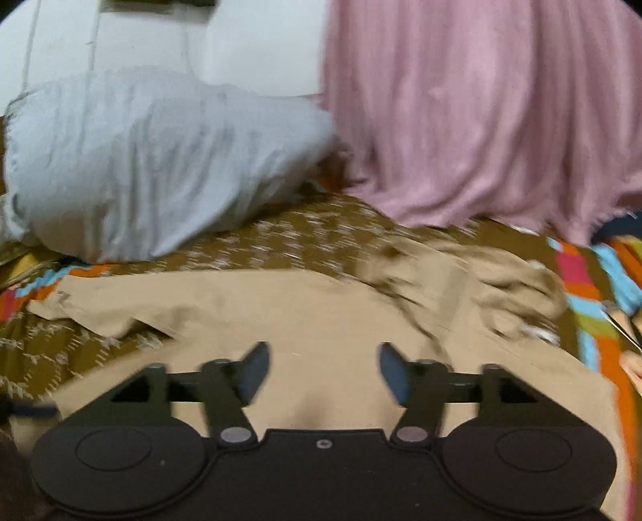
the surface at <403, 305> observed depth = 37 centimeters
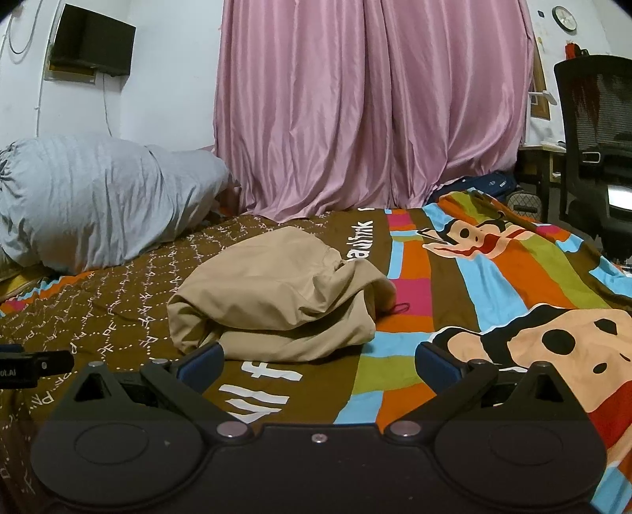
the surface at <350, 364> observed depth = 30 centimeters
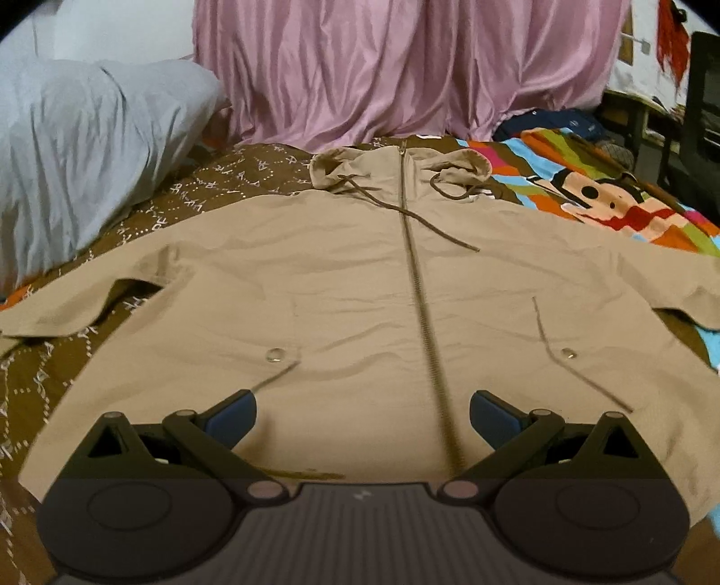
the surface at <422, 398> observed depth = 22 centimeters
